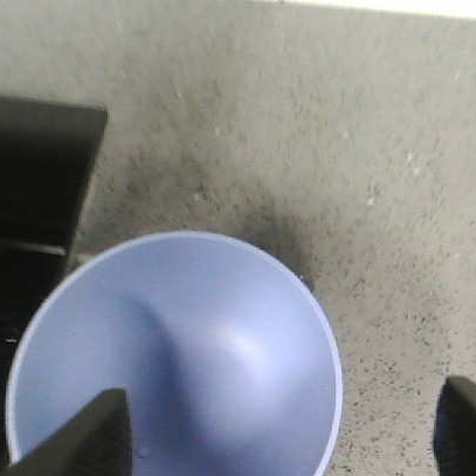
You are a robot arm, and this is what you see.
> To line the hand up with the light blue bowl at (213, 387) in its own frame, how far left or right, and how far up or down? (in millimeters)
Go 39 millimeters left and 103 millimeters down.
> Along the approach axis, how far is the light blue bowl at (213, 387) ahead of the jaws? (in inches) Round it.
About 7 inches along the axis.
